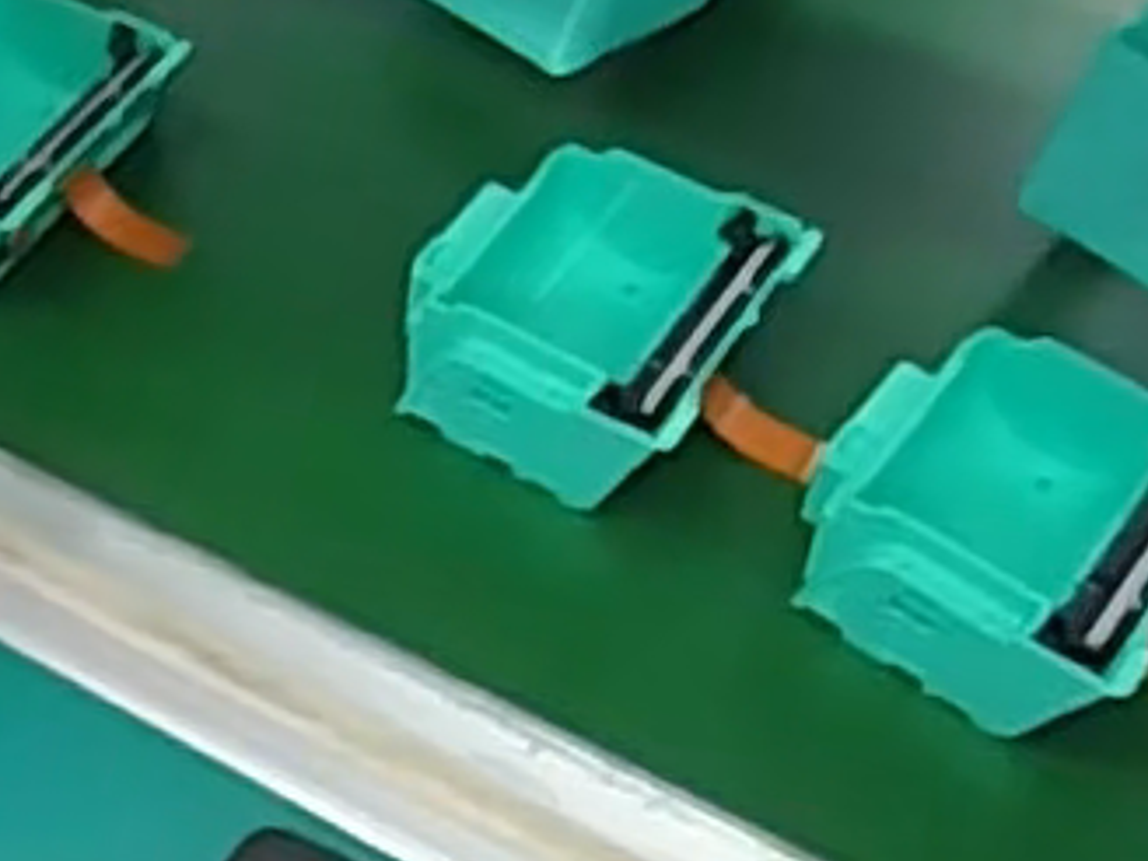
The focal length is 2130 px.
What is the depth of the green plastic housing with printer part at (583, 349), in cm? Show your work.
Edge pixels: (677, 172), (505, 472)
Real size ≈ 8.0 cm
Apparent size = √((677 - 505)² + (472 - 172)²) = 346 px
Depth = focal length × real size / apparent size = 2130 × 8.0 / 346 = 49.2 cm
